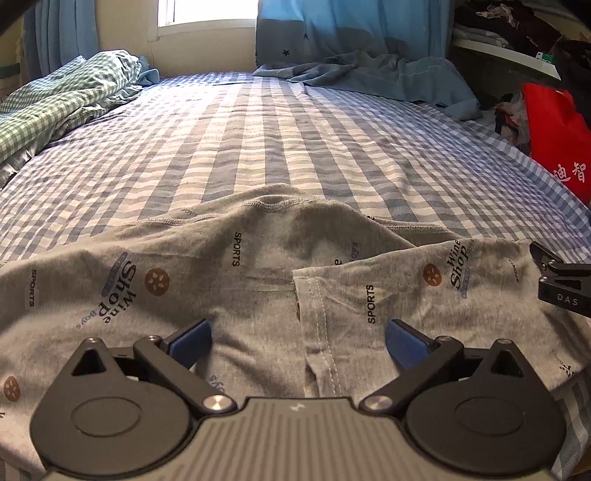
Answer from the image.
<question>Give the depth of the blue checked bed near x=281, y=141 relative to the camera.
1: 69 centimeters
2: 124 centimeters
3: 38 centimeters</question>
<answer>3</answer>
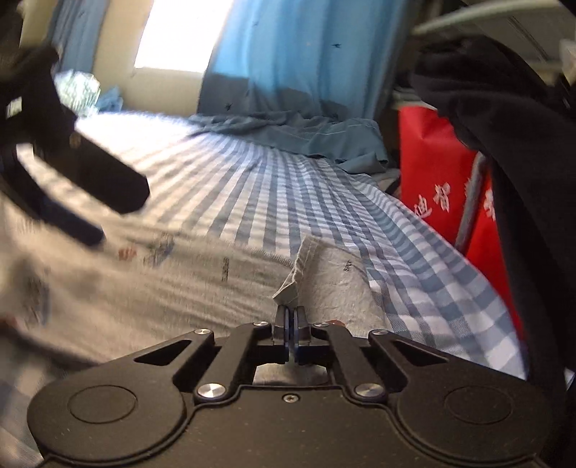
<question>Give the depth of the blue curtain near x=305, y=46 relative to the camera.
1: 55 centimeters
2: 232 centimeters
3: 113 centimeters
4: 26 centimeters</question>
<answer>3</answer>
